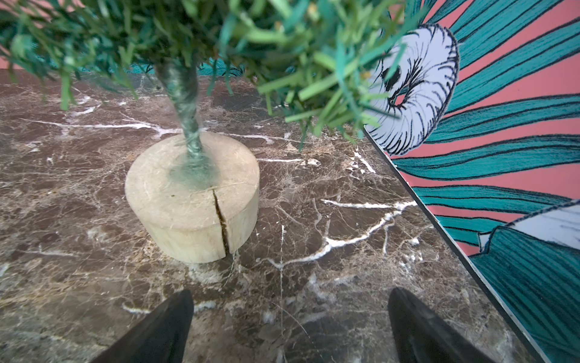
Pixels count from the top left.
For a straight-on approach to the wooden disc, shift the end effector 7.1 cm left and 1.3 cm up.
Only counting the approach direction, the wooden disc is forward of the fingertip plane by 4.8 cm.
